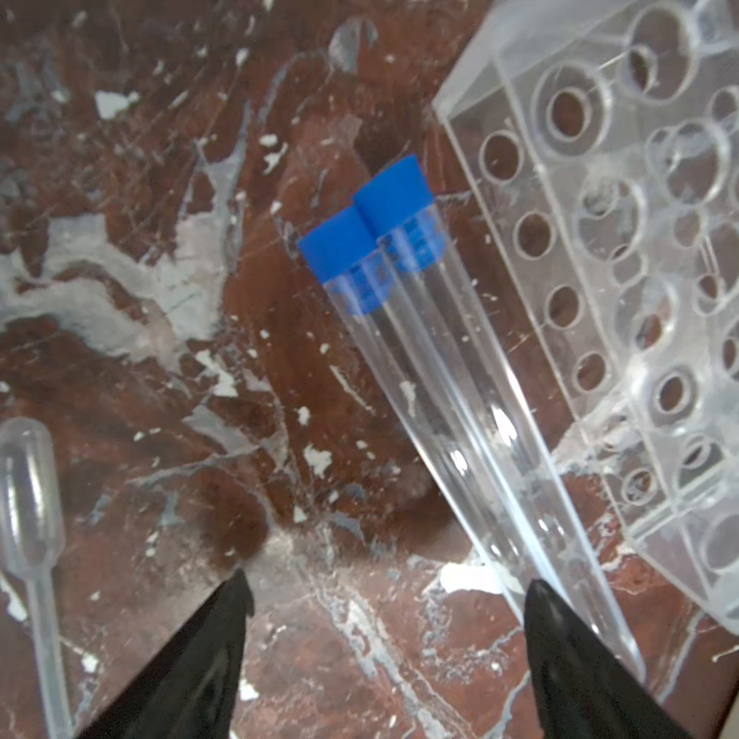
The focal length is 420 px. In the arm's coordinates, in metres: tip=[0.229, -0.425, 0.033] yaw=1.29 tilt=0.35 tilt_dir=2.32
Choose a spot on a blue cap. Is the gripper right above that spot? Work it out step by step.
Blue cap: at (396, 193)
Spot straight below the gripper: (365, 547)
Offset right in the picture ≈ 0.006 m
Offset up in the picture ≈ 0.085 m
Picture right, in the arm's axes = (cos(yaw), sin(yaw)) = (cos(1.29), sin(1.29)) = (0.277, 0.961)
Picture up, in the arm's axes = (-sin(yaw), cos(yaw)) = (-0.961, 0.277)
Move = offset right · picture right + offset up · picture up = 0.006 · (0.277, 0.961) + 0.085 · (-0.961, 0.277) = (-0.080, 0.029) m
Target = tip + move = (0.229, -0.425) + (-0.080, 0.029) = (0.149, -0.396) m
Distance to move = √((-0.080)² + 0.029²) = 0.085 m
Lined up (within 0.02 m)? 0.085 ≥ 0.02, so no
